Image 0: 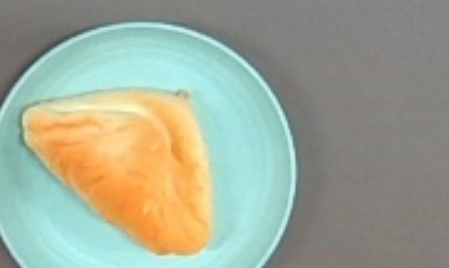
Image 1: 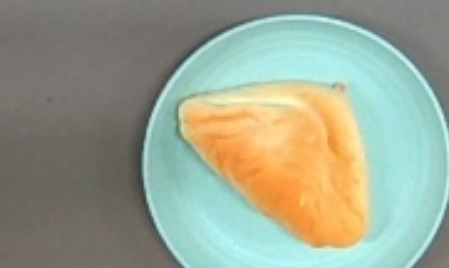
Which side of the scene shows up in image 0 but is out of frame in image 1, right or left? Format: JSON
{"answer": "right"}

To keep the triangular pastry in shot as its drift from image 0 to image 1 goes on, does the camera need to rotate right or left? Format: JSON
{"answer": "right"}

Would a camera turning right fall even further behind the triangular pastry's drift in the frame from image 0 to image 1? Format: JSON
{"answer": "no"}

